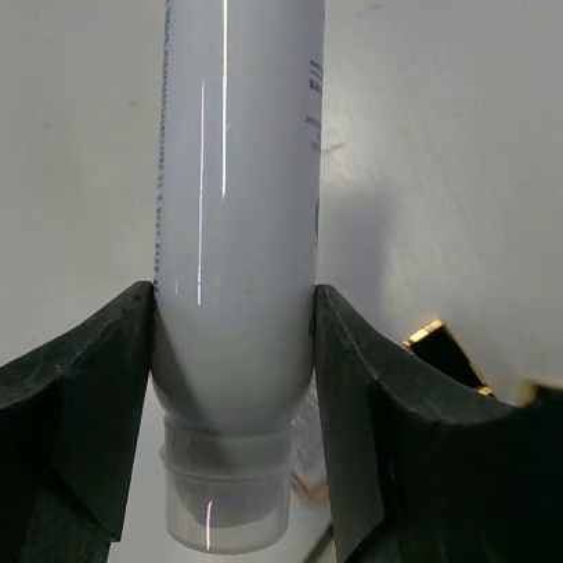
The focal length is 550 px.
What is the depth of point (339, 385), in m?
0.10
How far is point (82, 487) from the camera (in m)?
0.09
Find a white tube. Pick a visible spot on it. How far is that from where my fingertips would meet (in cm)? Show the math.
Where the fingertips would meet: pixel (232, 296), depth: about 14.9 cm
White tube: pixel (240, 134), depth: about 12.9 cm
Ahead = object depth - fingertip depth = 12.9 - 14.9 = -2.0 cm
Right of the fingertips: about 0.2 cm
Down from the fingertips: about -4.1 cm
Total distance = sqrt(ahead^2 + right^2 + down^2) = sqrt((-2.0)^2 + 0.2^2 + (-4.1)^2) = 4.6 cm
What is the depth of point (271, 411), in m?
0.13
